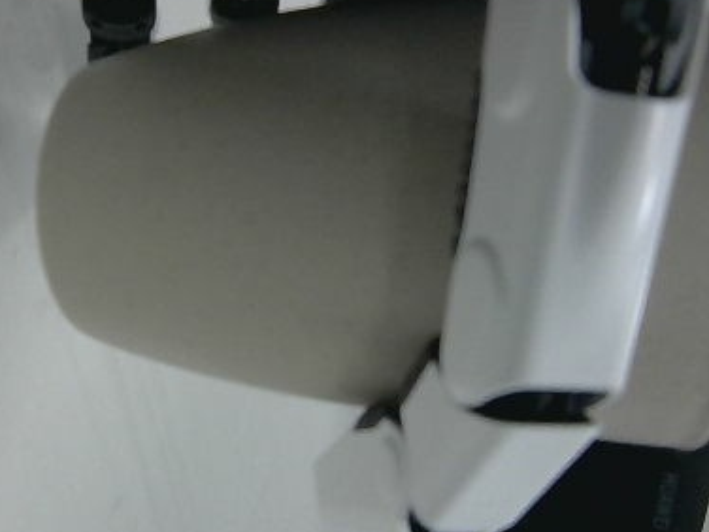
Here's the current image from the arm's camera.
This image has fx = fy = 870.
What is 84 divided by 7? 12
Check whether the distance from the camera to the spot at pixel (562, 378) exceeds 140 mm. no
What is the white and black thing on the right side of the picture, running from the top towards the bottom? Part of a robotic gripper
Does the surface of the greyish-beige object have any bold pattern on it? No, the part that can be seen looks plain and matte, without a bold pattern.
Estimate depth: the spot at pixel (396, 421). Answer in millimeters. Digits only. 106
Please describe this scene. A close-up, slightly blurry view shows a smooth, rounded object in a greyish-beige colour. White and black robotic parts reach across it on the right, with black tips at the top left. The background is a pale, plain surface.
Depth estimate for the beige cup seen at (276, 216), please. Answer in millimeters. Digits only. 113
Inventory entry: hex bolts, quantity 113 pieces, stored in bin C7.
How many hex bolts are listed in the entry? The entry lists 113 pieces.
How long would a straight line from the spot at pixel (215, 338) to the beige cup seen at (276, 216) be in millimeters? Digits only. 23
